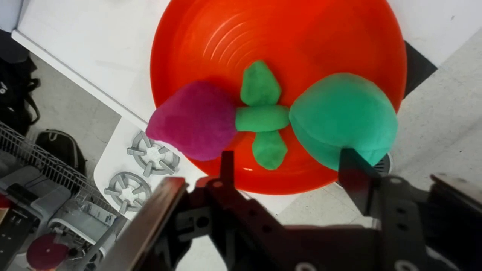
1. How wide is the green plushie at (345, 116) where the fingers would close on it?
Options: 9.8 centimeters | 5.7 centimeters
5.7 centimeters
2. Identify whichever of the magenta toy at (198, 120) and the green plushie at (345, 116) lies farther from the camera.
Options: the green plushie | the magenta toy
the magenta toy
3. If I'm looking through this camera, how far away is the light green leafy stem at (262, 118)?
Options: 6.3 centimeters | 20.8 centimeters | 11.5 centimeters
20.8 centimeters
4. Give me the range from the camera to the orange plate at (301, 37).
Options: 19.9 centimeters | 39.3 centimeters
19.9 centimeters
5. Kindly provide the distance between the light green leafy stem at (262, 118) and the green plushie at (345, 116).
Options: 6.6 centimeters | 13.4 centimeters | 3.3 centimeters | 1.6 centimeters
6.6 centimeters
